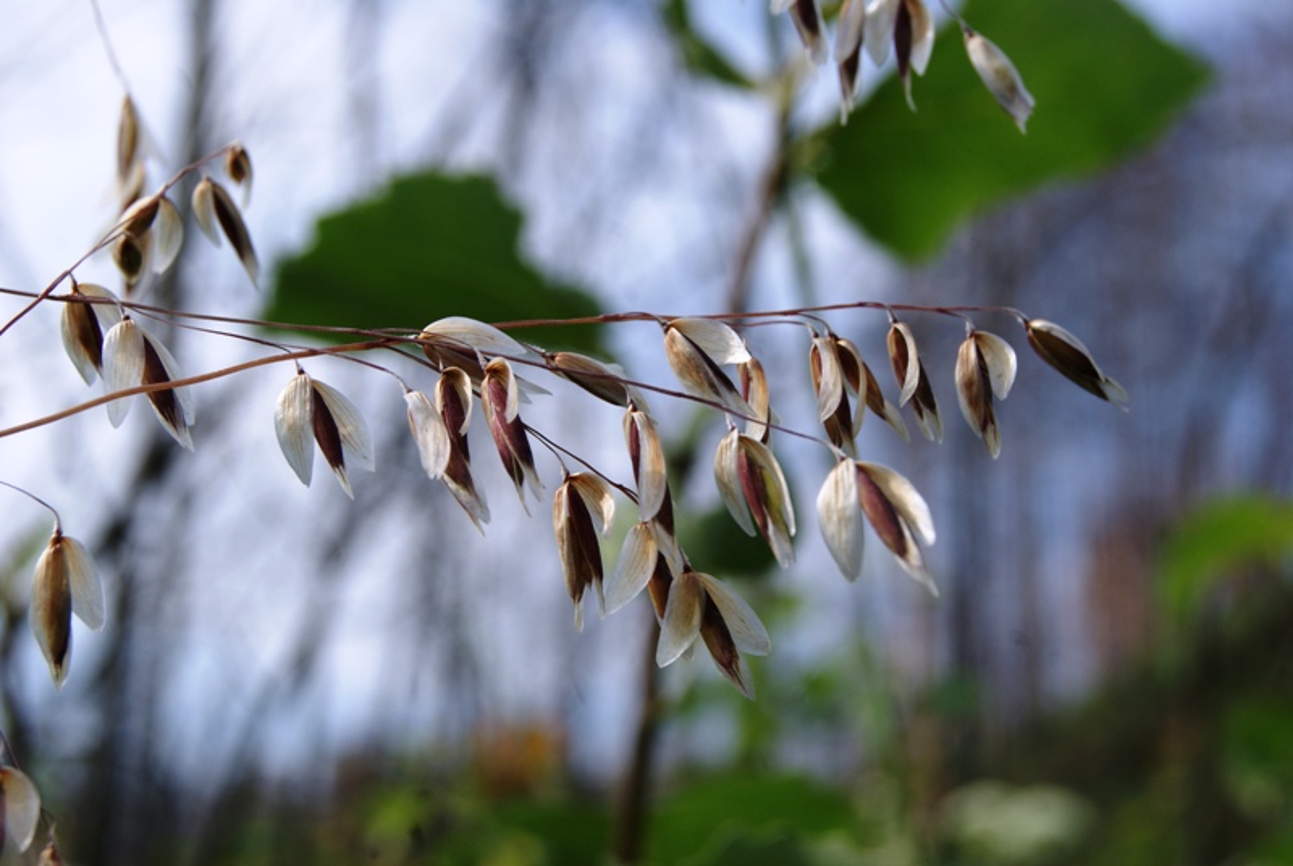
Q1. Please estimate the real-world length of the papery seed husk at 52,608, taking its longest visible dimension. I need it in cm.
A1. 1.0

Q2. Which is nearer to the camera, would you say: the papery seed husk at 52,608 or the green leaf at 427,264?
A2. papery seed husk

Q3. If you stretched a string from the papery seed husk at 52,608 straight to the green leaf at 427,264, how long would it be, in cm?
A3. 9.2

